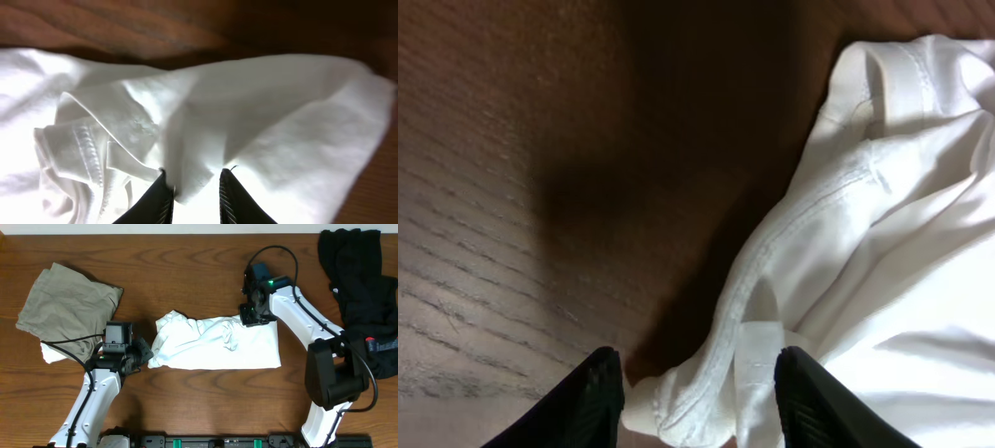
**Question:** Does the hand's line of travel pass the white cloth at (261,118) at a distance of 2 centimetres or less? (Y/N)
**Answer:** N.

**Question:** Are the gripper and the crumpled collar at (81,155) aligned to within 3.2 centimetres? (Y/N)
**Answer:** N.

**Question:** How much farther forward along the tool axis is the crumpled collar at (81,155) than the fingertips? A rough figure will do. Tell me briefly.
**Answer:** Still 3 centimetres.

